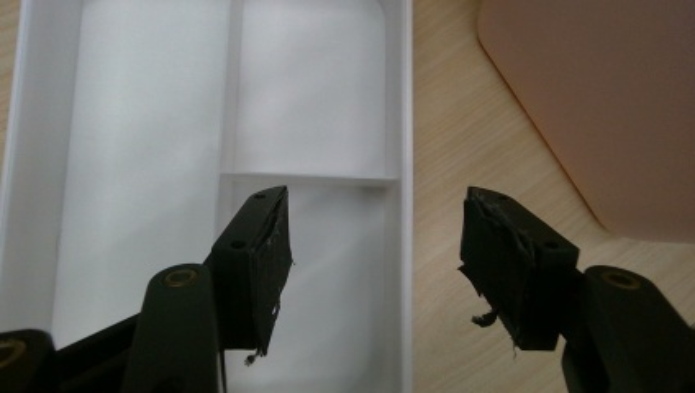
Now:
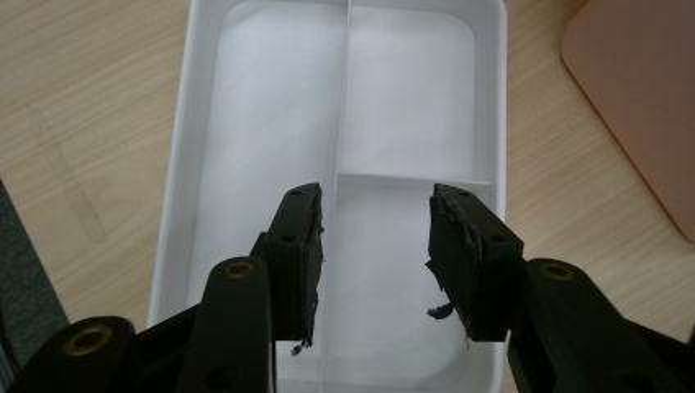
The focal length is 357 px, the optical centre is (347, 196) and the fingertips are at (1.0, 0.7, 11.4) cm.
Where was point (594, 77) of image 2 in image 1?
[509, 58]
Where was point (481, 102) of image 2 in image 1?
[390, 87]
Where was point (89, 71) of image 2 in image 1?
out of view
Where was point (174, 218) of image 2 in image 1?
[19, 232]
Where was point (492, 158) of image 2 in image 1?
[399, 150]
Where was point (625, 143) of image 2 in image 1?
[543, 129]
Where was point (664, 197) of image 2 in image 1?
[581, 184]
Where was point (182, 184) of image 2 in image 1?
[30, 190]
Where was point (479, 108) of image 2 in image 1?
[389, 95]
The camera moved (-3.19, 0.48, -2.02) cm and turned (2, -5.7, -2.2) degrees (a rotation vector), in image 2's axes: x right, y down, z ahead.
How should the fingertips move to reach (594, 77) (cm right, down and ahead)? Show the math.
Same point in image 1: (509, 58)
Lens distortion: small
Without the rotation = (509, 58) rotated by (-2, 5.7, 2.2) degrees = (557, 73)
Disparity in x = 557 − 594 = -37 px
Pixels from centre = 557 − 347 = 210 px
Depth = (focal length × move right − pixels from centre × move ahead) / disparity = (357 × (-3.19) − 210 × (-2.02)) / (-37) = (-1138.83 − (-424.2)) / (-37) = -714.63 / (-37) = 19.3 cm
Right of the camera ≈ 13.5 cm
Down from the camera ≈ -6.6 cm
From the fingertips = (right, down, depth) − fingertips = (13.5, -6.6, 19.3) − (1.0, 0.7, 11.4) = (12.5, -7.3, 7.9) cm
Between the fingers? no
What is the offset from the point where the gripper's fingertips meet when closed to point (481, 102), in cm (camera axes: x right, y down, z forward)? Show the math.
Same point in image 1: (390, 87)
Lens distortion: small
Without the rotation = (390, 87) rotated by (-2, 5.7, 2.2) degrees = (430, 101)
Disparity in x = 430 − 481 = -51 px
Pixels from centre = 430 − 347 = 83 px
Depth = (focal length × move right − pixels from centre × move ahead) / disparity = (357 × (-3.19) − 83 × (-2.02)) / (-51) = (-1138.83 − (-167.66)) / (-51) = -971.17 / (-51) = 19.0 cm
Right of the camera = (x − centre x) × depth / focal length = (481 − 347) × 19.0 / 357 = 7.1 cm
Down from the camera = (y − centre y) × depth / focal length = (102 − 196) × 19.0 / 357 = -5.0 cm
From the fingertips = (right, down, depth) − fingertips = (7.1, -5.0, 19.0) − (1.0, 0.7, 11.4) = (6.1, -5.7, 7.6) cm
Between the fingers? no
